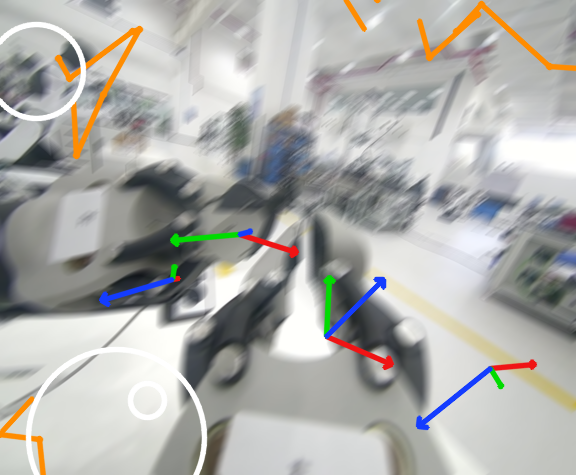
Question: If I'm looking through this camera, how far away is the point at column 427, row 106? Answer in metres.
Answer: Maybe 7.50 m.

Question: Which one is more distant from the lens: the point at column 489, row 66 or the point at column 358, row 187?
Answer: The point at column 489, row 66, I'd say.

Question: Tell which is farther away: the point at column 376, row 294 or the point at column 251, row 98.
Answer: Probably the point at column 251, row 98.

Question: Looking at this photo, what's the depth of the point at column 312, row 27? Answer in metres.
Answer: Looks like 5.29 m.

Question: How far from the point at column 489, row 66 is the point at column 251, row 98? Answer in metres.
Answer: Looks like 7.98 m.

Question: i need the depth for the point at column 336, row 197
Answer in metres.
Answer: Roughly 4.77 m.

